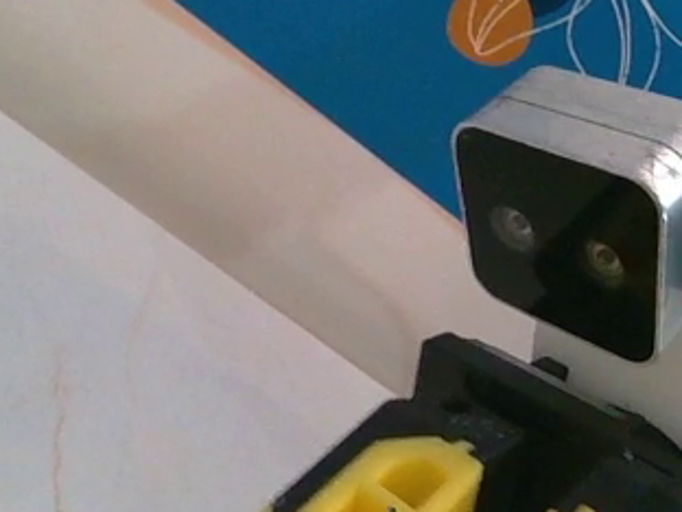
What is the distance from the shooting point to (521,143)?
14.3 centimetres

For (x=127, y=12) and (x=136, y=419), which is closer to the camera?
(x=136, y=419)

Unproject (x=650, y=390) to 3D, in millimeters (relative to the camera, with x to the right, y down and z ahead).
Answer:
(63, 27, 170)

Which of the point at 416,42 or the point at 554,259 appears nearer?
the point at 554,259

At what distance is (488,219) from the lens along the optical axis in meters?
0.16

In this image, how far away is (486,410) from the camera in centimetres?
17.6

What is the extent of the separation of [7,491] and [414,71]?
1.321 feet

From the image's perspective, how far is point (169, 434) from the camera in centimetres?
50.5

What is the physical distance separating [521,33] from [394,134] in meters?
0.12

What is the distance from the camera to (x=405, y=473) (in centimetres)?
15.7

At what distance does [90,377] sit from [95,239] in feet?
0.43

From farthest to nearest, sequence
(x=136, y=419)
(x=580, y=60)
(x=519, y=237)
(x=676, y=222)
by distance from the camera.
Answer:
1. (x=580, y=60)
2. (x=136, y=419)
3. (x=519, y=237)
4. (x=676, y=222)

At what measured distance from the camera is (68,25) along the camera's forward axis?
2.240 feet

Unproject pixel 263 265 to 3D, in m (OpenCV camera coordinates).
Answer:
(-0.065, 0.008, 0.734)

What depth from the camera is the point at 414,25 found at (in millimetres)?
633

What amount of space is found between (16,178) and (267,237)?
20.6 centimetres

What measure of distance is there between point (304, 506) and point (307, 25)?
543 millimetres

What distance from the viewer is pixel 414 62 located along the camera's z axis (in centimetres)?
64.4

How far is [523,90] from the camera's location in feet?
0.50

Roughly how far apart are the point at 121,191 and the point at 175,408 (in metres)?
0.27

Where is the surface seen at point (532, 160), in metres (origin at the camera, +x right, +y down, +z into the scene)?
(0.032, -0.016, 0.143)

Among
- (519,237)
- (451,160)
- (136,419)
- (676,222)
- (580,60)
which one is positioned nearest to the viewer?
(676,222)
